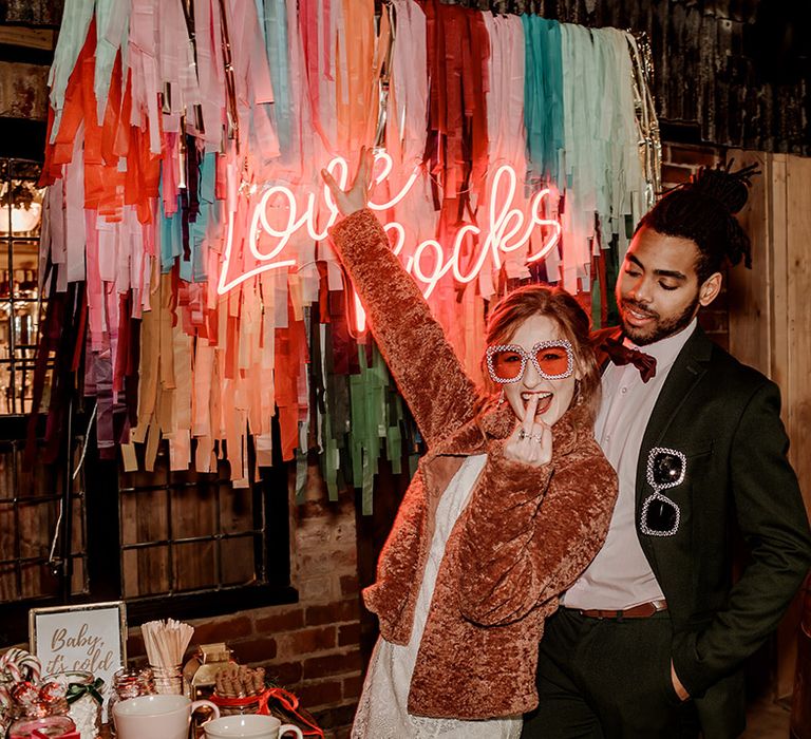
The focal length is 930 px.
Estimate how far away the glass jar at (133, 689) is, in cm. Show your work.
Edges: (152, 673), (110, 723)
Actual size: about 14.3 cm
Size in pixels = sqrt((152 - 110)^2 + (723 - 673)^2) = 65 px
Distance = focal length * actual size / size in pixels = 930 * 14.3 / 65 = 204.6 cm
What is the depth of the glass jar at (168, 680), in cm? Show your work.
Edges: (152, 679), (183, 679)
Actual size: about 7.1 cm
Size in pixels = 183 - 152 = 31 px
Distance = focal length * actual size / size in pixels = 930 * 7.1 / 31 = 213.0 cm
